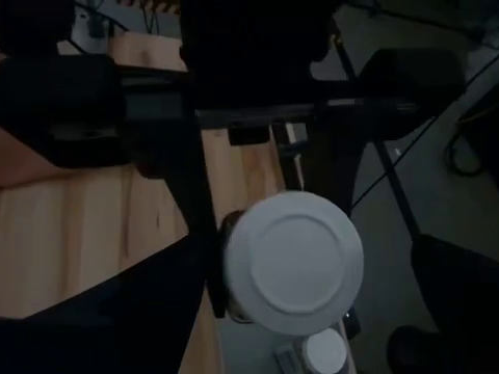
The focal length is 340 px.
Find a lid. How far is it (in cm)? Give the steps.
Location: (293, 264)
Edge pixels: (263, 325), (325, 200)
Size in pixels = √((325 − 263)² + (325 − 200)²) = 140 px
Physical size ≈ 4.6 cm
Depth = focal length × physical size ÷ size in pixels = 340 × 4.6 ÷ 140 = 11.2 cm
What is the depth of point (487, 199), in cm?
205.2
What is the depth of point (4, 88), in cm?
11.3
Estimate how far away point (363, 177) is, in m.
1.836
